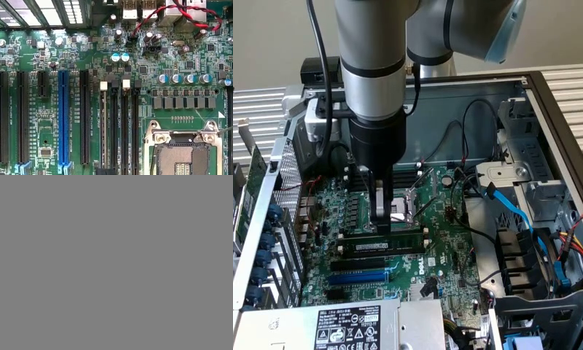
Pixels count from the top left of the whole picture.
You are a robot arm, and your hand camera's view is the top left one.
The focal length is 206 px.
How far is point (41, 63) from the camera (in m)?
0.208
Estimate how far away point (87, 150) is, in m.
0.198
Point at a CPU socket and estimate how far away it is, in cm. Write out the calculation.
Position in the image: (181, 172)
Endpoints: (143, 166), (222, 166)
Apparent size = 222 − 143 = 79 px
Physical size ≈ 7.8 cm
Depth = focal length × physical size ÷ apparent size = 206 × 7.8 ÷ 79 = 20.3 cm
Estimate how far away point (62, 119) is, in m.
0.198
